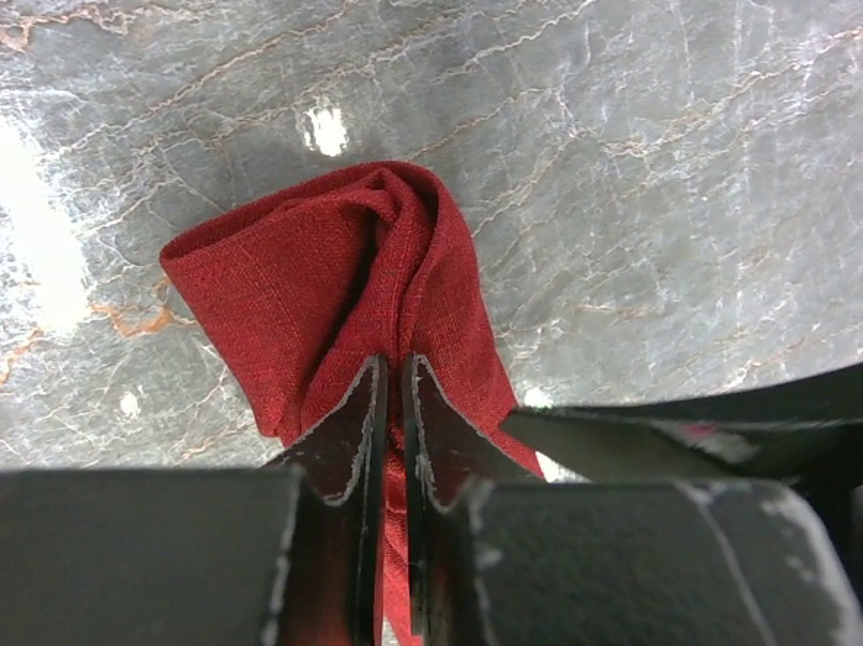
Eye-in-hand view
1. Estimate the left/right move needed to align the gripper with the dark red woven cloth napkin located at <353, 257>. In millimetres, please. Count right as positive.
-12
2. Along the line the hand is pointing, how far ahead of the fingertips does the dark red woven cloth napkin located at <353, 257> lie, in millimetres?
31
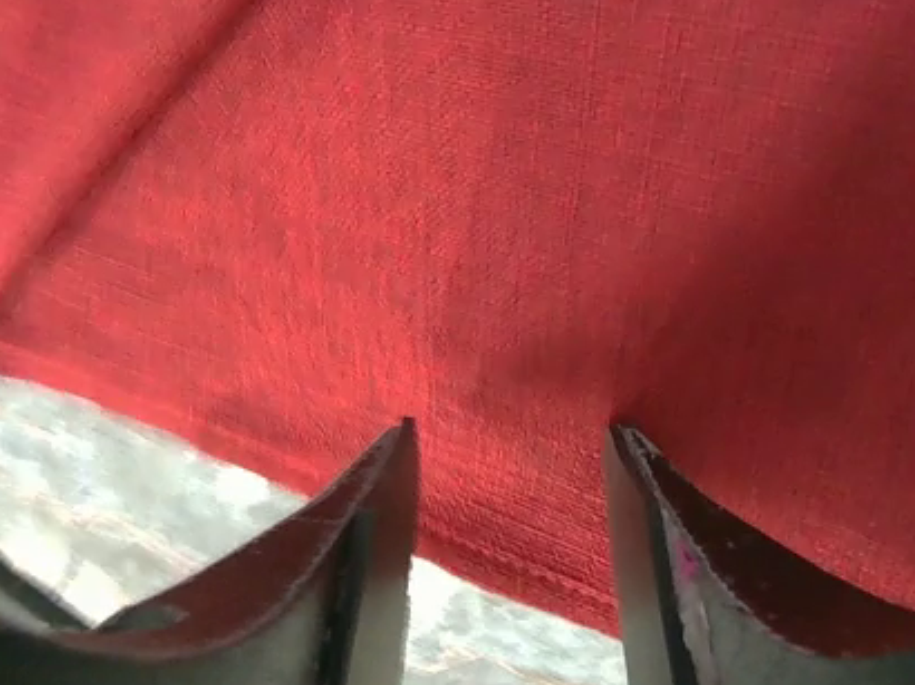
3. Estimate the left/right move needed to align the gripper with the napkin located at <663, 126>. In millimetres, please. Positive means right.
+22
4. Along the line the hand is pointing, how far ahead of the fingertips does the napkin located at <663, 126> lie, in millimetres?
21
